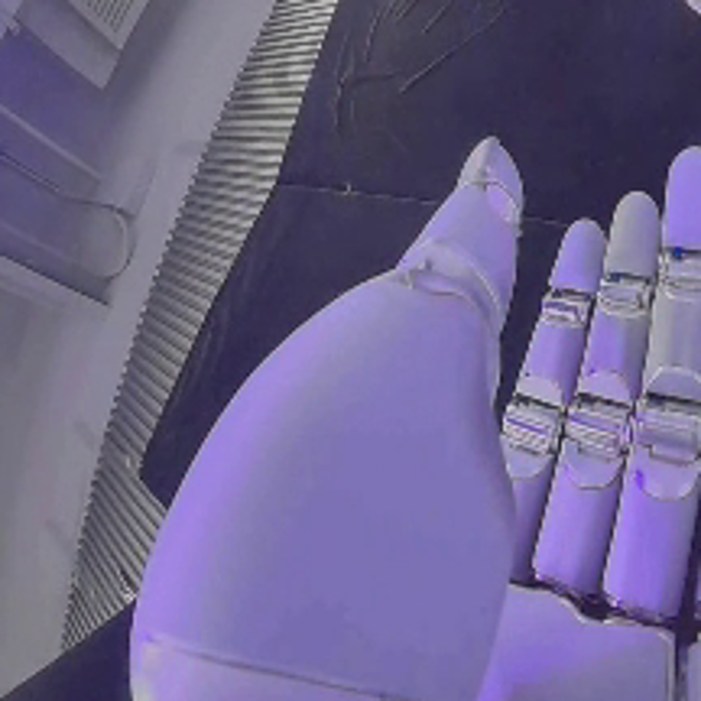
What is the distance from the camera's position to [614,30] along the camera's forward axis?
27.69 inches

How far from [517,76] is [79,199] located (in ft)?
5.725

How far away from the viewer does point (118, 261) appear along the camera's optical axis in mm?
1647

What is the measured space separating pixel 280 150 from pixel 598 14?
89.3 cm

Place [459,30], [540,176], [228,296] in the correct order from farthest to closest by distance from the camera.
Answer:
[228,296], [459,30], [540,176]

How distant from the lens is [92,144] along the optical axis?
5.593 ft

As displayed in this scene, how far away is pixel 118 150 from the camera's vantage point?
1.725m

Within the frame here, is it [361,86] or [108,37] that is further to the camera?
[108,37]

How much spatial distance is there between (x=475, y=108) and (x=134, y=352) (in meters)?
1.244

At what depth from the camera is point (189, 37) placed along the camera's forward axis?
5.871ft

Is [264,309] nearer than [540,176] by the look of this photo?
No

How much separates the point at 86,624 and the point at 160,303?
91.7cm

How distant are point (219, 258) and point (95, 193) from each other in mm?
893

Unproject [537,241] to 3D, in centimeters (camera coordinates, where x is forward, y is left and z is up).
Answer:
(70.8, -32.3, 15.4)

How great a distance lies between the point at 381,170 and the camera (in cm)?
97.3

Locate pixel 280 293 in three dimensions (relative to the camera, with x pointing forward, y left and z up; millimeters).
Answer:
(1060, 170, 108)

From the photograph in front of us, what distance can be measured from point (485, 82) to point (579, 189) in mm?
323

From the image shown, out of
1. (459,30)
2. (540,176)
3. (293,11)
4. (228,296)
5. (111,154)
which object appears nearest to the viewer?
(540,176)

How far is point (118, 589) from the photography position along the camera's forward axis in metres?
1.216

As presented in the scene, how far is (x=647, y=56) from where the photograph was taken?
0.650 metres

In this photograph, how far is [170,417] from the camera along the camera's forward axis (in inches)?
46.19

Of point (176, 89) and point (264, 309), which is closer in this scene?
point (264, 309)

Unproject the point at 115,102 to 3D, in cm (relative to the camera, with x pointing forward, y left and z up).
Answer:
(173.7, 108.6, 85.7)
